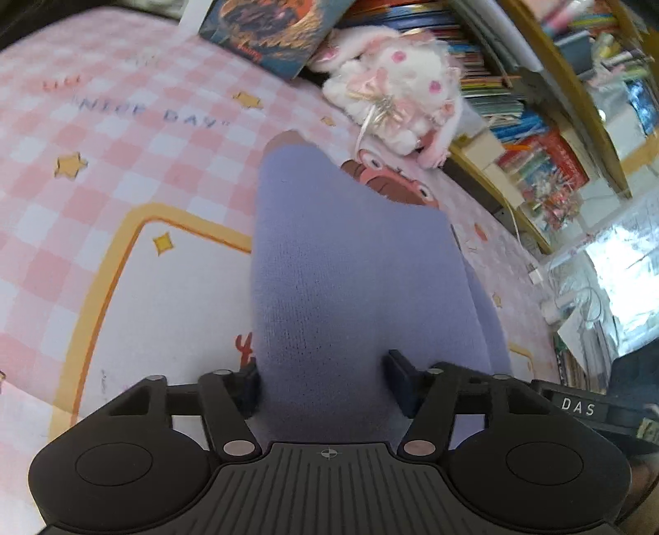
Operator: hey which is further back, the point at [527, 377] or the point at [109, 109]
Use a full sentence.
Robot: Comparing how far the point at [527, 377] and the point at [109, 109] are from the camera, the farther is the point at [527, 377].
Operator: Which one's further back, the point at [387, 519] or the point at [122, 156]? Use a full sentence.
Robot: Comparing the point at [122, 156] and the point at [387, 519], the more distant object is the point at [122, 156].
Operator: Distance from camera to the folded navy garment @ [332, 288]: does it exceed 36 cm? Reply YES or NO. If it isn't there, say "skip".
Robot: skip
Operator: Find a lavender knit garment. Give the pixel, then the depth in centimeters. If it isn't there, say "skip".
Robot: [350, 255], 15.6 cm
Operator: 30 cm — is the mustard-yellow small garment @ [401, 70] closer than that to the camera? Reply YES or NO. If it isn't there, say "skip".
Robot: skip
